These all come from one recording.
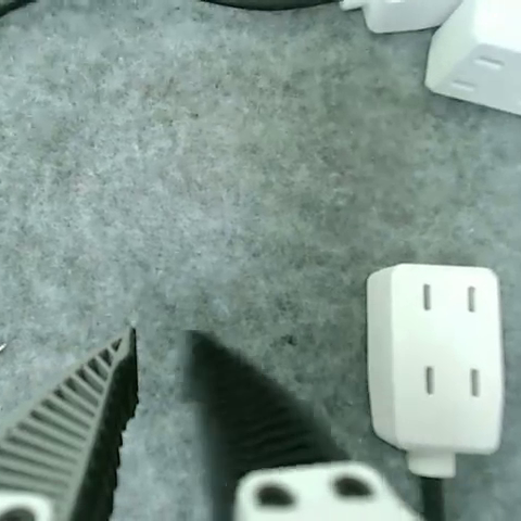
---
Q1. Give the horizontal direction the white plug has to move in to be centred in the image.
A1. left

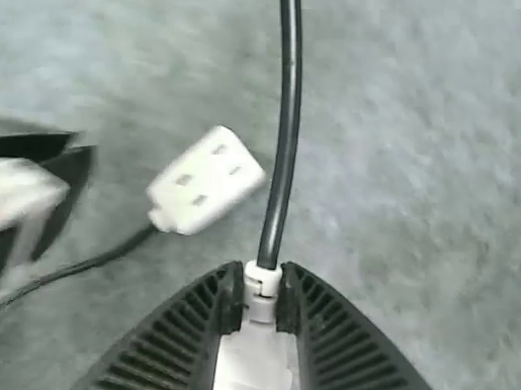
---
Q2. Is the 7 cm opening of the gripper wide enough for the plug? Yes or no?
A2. yes

